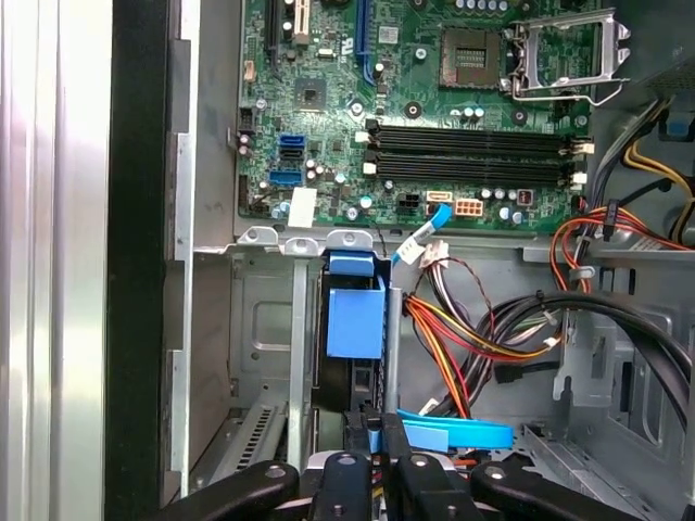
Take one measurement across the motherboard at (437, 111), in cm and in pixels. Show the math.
Physical size ~ 24.2 cm
Opposite edges: (239, 105), (588, 117)
Size in the image = sqrt((588 - 239)**2 + (117 - 105)**2) = 349 px
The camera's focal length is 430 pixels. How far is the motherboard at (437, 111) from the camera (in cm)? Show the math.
Distance = focal length * physical size / size in the image = 430 * 24.2 / 349 = 29.8 cm
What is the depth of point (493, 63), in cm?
29.4
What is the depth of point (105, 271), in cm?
14.4
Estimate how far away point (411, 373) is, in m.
0.32
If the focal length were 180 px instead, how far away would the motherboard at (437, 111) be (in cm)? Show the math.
Distance = focal length * physical size / size in the image = 180 * 24.2 / 349 = 12.5 cm
